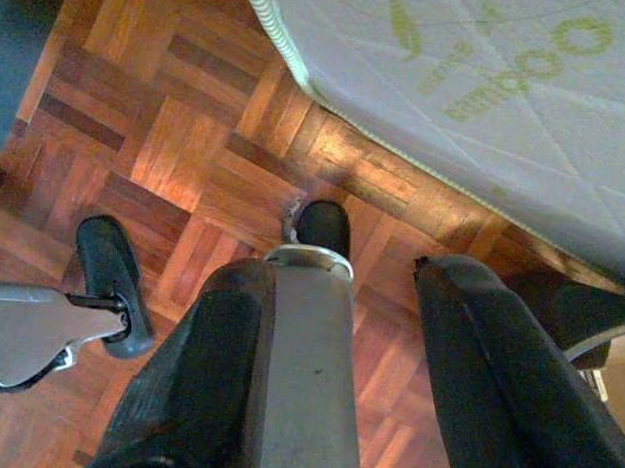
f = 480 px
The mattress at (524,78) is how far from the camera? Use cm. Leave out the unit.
18.4
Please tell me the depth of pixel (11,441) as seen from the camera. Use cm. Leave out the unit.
76.8
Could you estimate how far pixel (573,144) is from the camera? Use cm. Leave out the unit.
22.1
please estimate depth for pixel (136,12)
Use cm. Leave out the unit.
66.1
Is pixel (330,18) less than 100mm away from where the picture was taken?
No.
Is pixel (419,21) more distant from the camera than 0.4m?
No.
